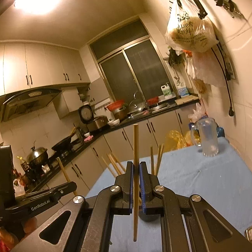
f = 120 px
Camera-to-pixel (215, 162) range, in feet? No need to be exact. 1 foot
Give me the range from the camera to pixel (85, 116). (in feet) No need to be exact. 6 feet
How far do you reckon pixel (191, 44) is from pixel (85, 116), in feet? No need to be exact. 6 feet
